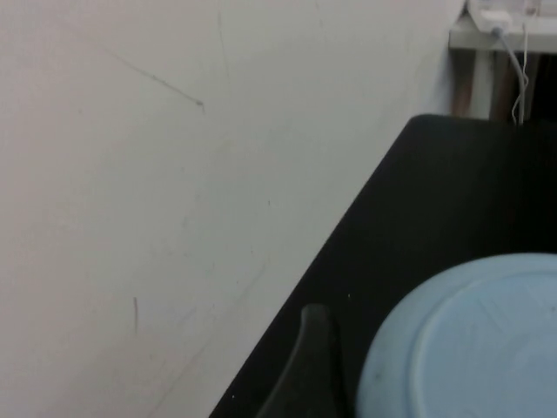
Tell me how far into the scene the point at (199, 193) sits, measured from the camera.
Roughly 40.8 centimeters from the viewpoint.
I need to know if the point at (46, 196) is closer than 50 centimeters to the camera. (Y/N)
Y
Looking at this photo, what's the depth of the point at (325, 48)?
Looks like 52.8 centimeters.
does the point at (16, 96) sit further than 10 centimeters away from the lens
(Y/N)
Y
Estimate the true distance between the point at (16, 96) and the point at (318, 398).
Around 24.3 centimeters, point to point.
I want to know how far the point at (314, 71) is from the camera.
It's 52.2 centimeters away.
